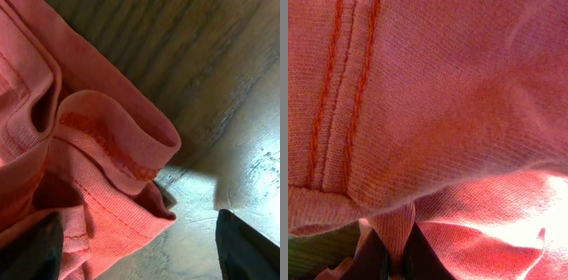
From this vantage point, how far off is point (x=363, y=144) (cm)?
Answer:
5.9
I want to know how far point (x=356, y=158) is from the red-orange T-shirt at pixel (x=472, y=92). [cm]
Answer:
3.3
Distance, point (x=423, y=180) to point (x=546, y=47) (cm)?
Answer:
4.4
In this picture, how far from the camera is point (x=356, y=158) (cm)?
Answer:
5.9
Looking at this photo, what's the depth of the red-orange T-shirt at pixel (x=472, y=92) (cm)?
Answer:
6.5
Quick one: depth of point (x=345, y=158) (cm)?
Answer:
5.9
